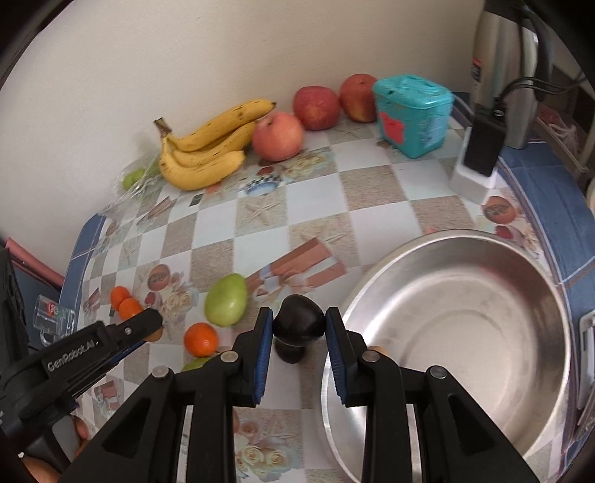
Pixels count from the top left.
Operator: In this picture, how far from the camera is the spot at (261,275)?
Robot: Around 22.6 cm
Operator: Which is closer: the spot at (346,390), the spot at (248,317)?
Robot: The spot at (346,390)
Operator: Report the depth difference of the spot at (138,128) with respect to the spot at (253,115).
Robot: Around 4.6 cm
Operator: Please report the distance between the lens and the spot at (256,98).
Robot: Around 32.8 cm
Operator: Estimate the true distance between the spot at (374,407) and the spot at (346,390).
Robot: Around 1.5 cm
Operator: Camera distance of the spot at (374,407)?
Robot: Around 5.3 cm
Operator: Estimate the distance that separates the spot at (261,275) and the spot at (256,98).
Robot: Around 31.6 cm
